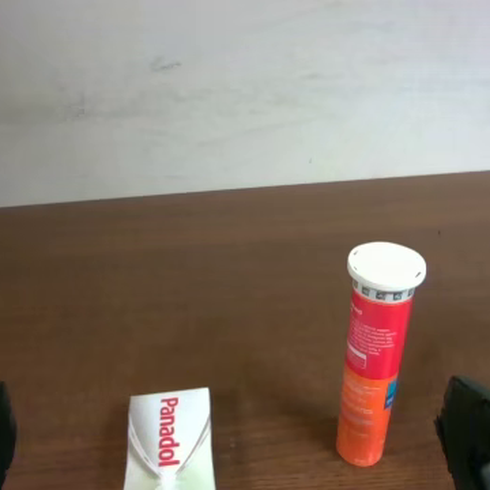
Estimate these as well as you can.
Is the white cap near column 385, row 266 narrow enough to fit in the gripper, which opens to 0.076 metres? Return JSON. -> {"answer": true}
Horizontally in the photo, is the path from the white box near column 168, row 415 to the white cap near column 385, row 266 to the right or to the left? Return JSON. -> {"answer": "right"}
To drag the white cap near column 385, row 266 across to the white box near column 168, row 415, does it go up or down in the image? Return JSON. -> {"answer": "down"}
